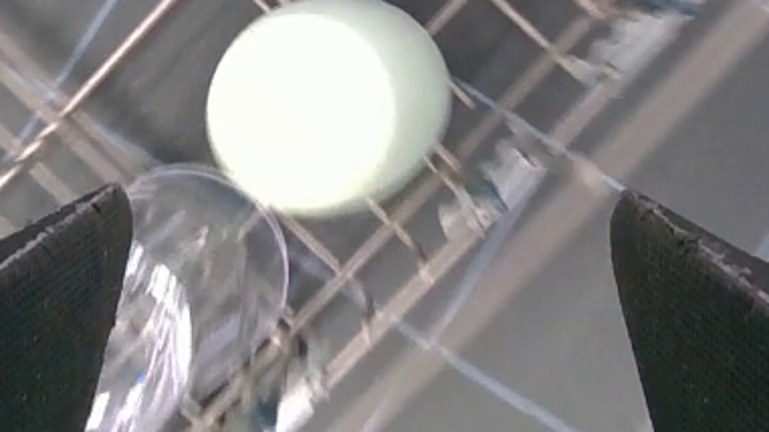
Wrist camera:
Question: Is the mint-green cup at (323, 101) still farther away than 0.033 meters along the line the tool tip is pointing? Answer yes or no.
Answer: Yes.

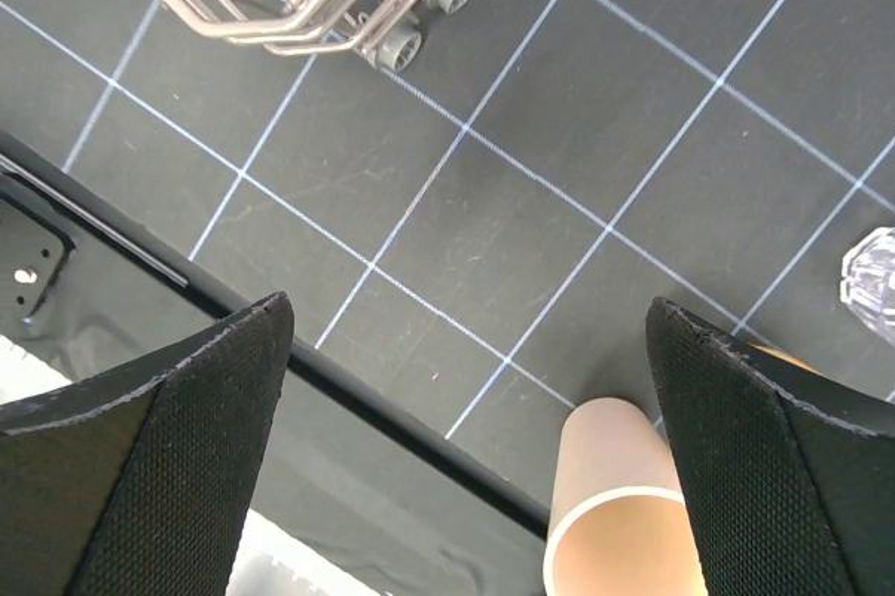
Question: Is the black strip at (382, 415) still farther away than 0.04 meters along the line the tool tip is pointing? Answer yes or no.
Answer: Yes.

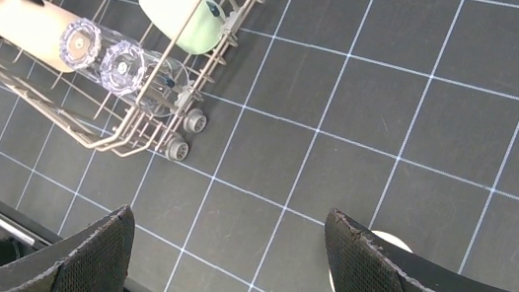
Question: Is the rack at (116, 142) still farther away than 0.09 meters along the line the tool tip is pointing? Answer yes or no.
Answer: Yes.

